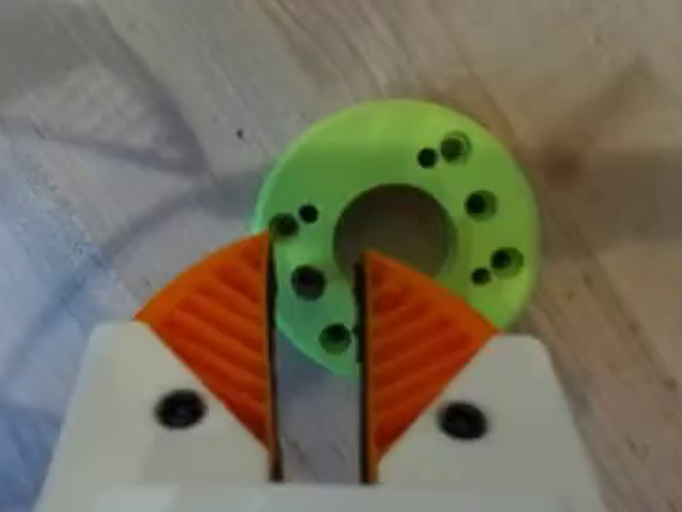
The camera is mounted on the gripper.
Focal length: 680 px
From this vantage point, how far off is the spot at <417, 4>? 221 mm
Give me the range from the camera to the spot at <225, 314>. 167 mm
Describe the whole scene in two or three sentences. A bright green ring with a large central hole and several smaller holes lies on a pale, streaked surface that looks like wood. A gripper with white mounts and two ribbed orange fingers reaches in from the bottom, with its fingertips over the lower left part of the ring. The image is slightly blurry, and there are soft shadows and a bluish tint on the left side.
Which is farther from the spot the photo was taken from, the spot at <256, 344> or the spot at <251, 58>? the spot at <251, 58>
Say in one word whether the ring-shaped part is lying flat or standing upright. Flat
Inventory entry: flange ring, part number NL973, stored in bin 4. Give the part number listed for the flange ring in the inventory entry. The part number is NL973.
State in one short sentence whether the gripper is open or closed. The gripper is open.
Who's closer to the camera, the lime disc @ <421, 223> or the spot at <266, 350>? the spot at <266, 350>
